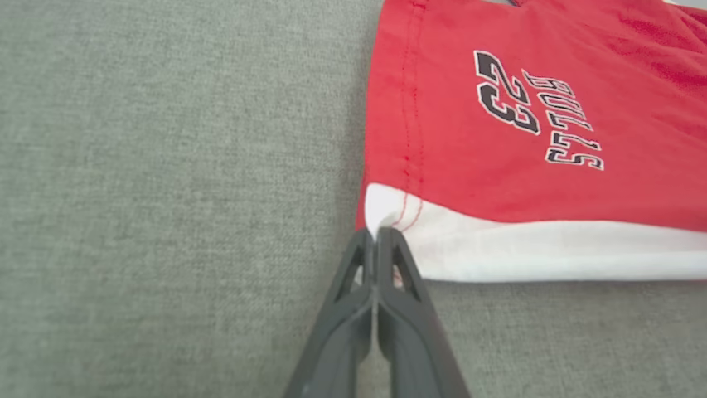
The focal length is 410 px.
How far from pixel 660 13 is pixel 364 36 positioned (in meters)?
0.204

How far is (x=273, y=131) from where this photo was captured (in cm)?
13.1

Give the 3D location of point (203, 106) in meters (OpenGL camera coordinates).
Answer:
(-0.047, 0.029, -0.130)

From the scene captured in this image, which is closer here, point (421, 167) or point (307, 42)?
point (421, 167)

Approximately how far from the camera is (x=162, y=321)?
97mm

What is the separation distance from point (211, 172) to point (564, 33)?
0.185 meters

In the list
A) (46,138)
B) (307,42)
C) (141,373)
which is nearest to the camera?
(141,373)

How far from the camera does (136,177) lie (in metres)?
0.113

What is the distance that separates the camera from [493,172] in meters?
0.133

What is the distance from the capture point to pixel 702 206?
0.146 meters

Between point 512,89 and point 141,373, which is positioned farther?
point 512,89

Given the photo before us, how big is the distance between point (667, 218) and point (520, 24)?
0.365ft

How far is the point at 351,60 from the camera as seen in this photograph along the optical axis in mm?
159

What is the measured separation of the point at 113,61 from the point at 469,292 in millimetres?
133

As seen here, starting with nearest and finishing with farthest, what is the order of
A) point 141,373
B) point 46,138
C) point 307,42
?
1. point 141,373
2. point 46,138
3. point 307,42

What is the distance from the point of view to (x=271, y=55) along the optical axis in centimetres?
15.0

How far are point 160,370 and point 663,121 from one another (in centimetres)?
22.3

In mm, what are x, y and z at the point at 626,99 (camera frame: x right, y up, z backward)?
(128, 47, -185)

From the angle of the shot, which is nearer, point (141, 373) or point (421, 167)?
point (141, 373)

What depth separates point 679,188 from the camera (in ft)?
0.503

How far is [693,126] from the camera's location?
0.600 feet

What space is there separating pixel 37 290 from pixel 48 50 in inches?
3.13

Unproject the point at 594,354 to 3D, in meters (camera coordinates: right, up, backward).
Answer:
(0.074, -0.048, -0.122)
